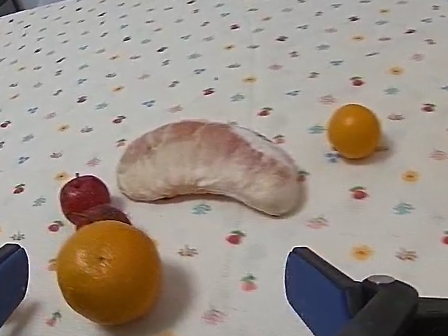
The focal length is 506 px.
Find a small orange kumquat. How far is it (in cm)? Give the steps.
Position in the image: (353, 131)
Edge pixels: (353, 103), (353, 159)
Size in the image = 159 − 103 = 56 px
Actual size ≈ 2.5 cm
Distance from the camera = focal length × actual size / size in the image = 506 × 2.5 / 56 = 22.6 cm
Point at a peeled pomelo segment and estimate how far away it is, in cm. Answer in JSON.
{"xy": [211, 167], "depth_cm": 22.6}
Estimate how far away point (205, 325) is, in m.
0.175
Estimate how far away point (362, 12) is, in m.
0.340
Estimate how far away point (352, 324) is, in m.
0.076
